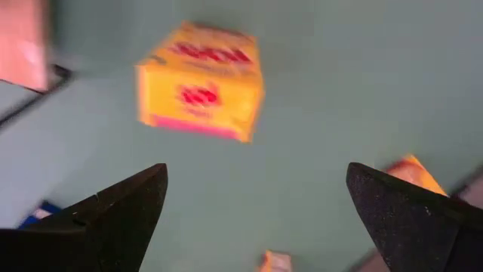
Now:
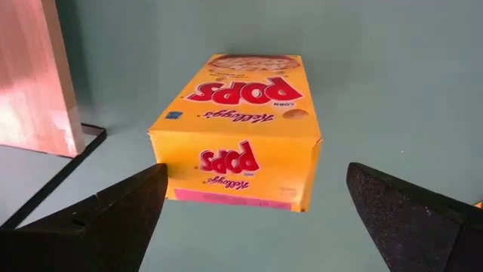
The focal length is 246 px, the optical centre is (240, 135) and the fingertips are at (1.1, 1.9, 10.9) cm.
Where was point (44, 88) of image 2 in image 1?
[16, 17]
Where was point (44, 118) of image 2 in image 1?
[13, 48]
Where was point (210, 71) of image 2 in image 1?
[184, 34]
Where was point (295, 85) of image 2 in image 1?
[249, 56]
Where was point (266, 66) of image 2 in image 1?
[228, 39]
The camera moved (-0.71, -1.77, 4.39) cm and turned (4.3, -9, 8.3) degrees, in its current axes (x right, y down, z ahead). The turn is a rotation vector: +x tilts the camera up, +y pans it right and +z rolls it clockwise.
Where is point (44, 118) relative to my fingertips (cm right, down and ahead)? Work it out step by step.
Match in image 1: (13, 48)
Lens distortion: small
Without the rotation = (13, 48) rotated by (-4.3, 9, -8.3) degrees = (72, 103)
Parallax in x = 72 - 44 = 28 px
Pixels from centre = 72 - 240 = -168 px
Depth = (focal length * move right - pixels from centre * move ahead) / parallax = (246 * (-0.71) - (-168) * 4.39) / 28 = (-174.66 - (-737.52)) / 28 = 562.86 / 28 = 20.1 cm
Right of the camera: about -16.2 cm
Down from the camera: about -1.4 cm
Offset = (right, down, depth) - fingertips = (-16.2, -1.4, 20.1) - (1.1, 1.9, 10.9) = (-17.3, -3.3, 9.2) cm
Is that point where the fingertips would close? no
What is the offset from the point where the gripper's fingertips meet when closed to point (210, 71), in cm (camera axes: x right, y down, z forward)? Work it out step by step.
Match in image 1: (184, 34)
Lens distortion: small
Without the rotation = (184, 34) rotated by (-4.3, 9, -8.3) degrees = (212, 63)
Parallax in y = 63 - 71 = -8 px, too small to triangulate
Estimated depth: about 16.8 cm
Right of the camera = (x - centre x) * depth / focal length = (210 - 240) * 16.8 / 246 = -2.0 cm
Down from the camera = (y - centre y) * depth / focal length = (71 - 135) * 16.8 / 246 = -4.4 cm
Offset = (right, down, depth) - fingertips = (-2.0, -4.4, 16.8) - (1.1, 1.9, 10.9) = (-3.1, -6.3, 5.9) cm
Is that point where the fingertips would close? no
